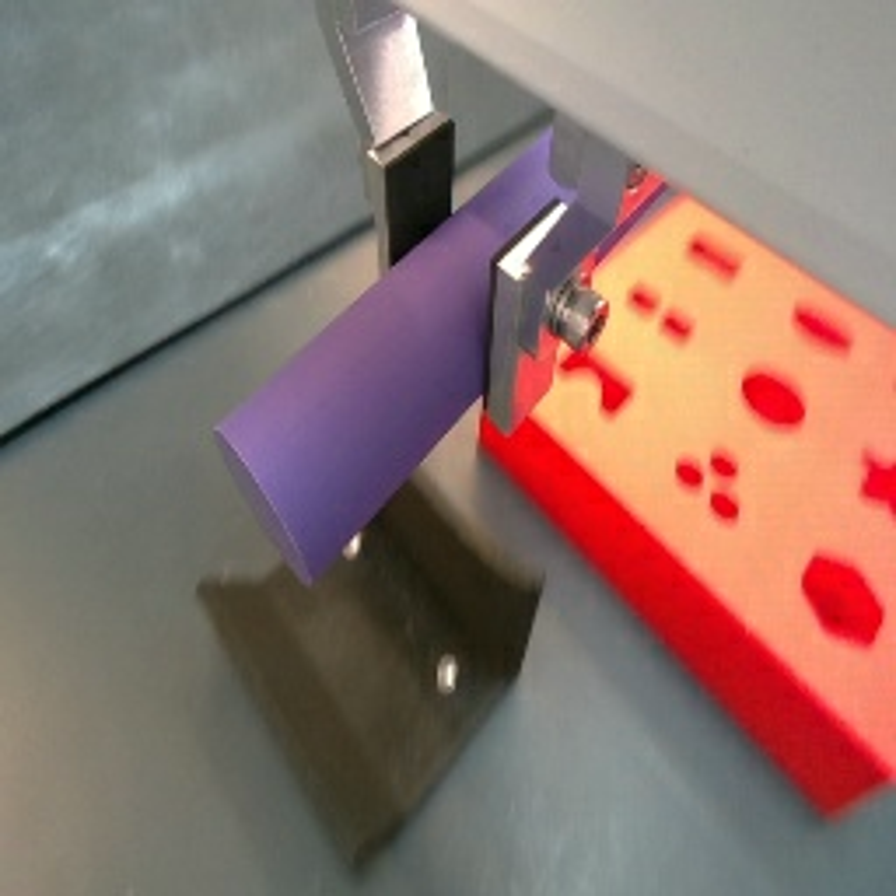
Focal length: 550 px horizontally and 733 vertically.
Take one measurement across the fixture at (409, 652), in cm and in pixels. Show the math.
True size ≈ 11.9 cm
Edges: (272, 729), (535, 583)
Apparent size = √((535 - 272)² + (729 - 583)²) = 301 px
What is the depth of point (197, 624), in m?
0.29
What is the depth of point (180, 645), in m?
0.28
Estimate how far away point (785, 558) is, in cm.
25.9
